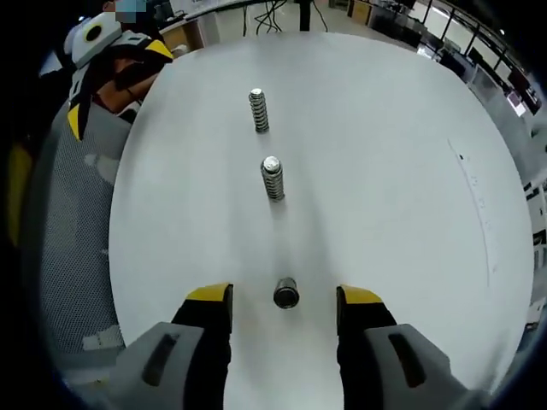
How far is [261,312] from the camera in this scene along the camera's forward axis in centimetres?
14.5

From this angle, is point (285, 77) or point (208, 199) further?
point (285, 77)

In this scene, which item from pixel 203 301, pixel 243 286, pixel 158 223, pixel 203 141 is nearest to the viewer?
pixel 203 301

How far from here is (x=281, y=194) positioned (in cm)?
16.8

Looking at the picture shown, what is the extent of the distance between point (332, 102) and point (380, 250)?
0.204m

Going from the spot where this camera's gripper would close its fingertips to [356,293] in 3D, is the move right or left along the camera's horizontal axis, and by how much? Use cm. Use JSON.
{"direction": "right", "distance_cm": 3.9}

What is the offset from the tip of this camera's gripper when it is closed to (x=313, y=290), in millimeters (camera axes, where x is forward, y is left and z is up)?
(24, -25, -12)

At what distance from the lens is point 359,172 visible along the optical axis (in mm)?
183

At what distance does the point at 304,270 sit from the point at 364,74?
0.350 metres

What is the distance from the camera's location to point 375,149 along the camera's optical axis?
192mm

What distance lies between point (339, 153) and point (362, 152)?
30 millimetres

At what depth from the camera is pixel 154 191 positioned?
0.185 meters

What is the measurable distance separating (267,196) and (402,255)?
153 mm

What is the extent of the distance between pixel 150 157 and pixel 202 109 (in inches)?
4.07

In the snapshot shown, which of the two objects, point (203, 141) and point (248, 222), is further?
point (203, 141)

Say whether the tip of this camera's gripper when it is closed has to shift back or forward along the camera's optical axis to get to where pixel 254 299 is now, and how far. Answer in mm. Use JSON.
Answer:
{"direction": "forward", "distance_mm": 23}

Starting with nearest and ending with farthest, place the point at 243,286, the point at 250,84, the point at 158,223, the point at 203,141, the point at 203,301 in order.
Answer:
the point at 203,301, the point at 243,286, the point at 158,223, the point at 203,141, the point at 250,84

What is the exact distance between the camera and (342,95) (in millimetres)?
223

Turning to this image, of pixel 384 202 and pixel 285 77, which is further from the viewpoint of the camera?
pixel 285 77

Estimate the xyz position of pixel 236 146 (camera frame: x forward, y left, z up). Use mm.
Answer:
(198, 52, 73)

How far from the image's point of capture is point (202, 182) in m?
0.185

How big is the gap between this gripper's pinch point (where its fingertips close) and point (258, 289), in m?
0.037

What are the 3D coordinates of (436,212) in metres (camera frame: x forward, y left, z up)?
(0.165, -0.194, -0.004)

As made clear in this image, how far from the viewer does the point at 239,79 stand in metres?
0.244

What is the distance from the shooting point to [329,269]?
0.155 m

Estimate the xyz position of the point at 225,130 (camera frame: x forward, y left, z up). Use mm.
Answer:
(207, 71, 100)

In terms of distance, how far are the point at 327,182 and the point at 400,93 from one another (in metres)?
0.263
